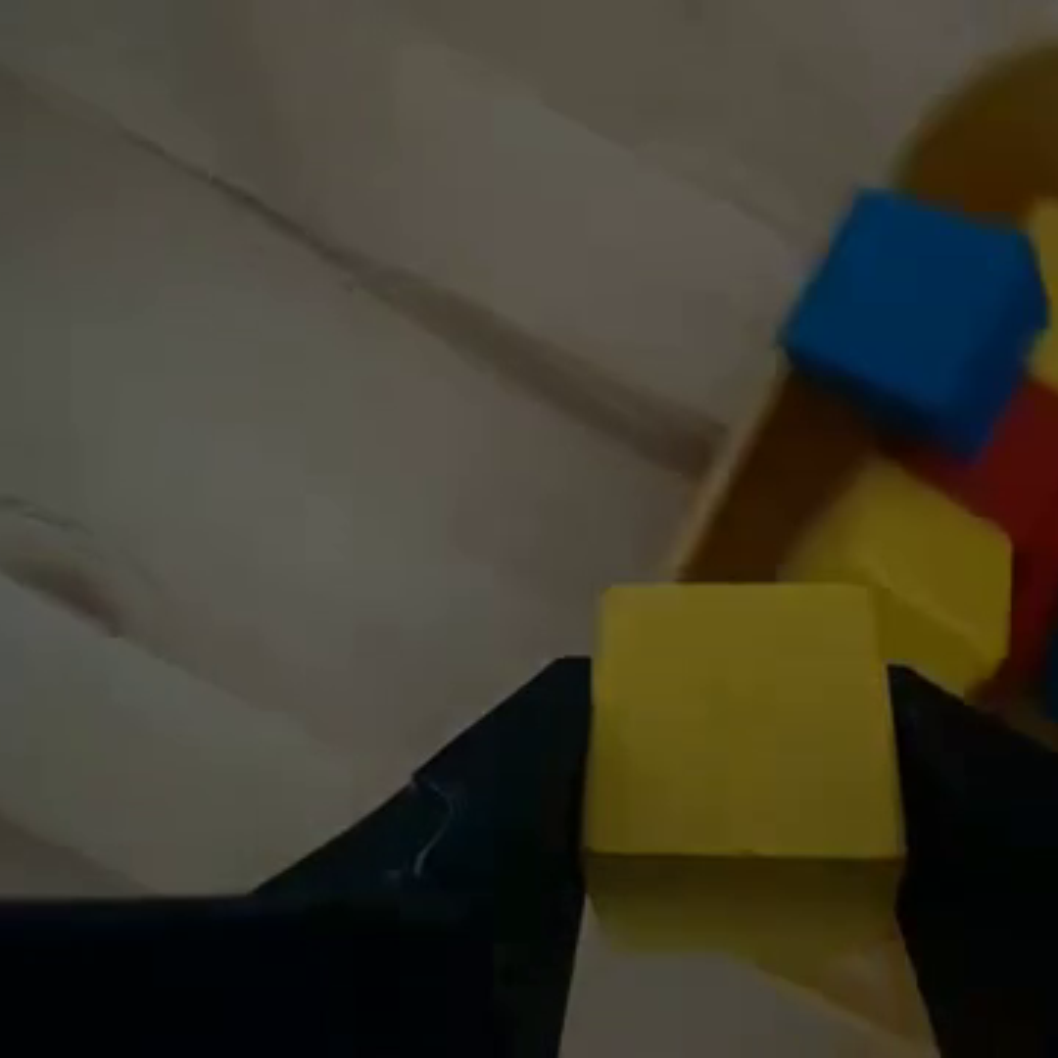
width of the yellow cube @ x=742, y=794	2.8 centimetres
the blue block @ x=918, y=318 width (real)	3.6 centimetres
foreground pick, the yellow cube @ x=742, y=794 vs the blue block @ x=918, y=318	The yellow cube
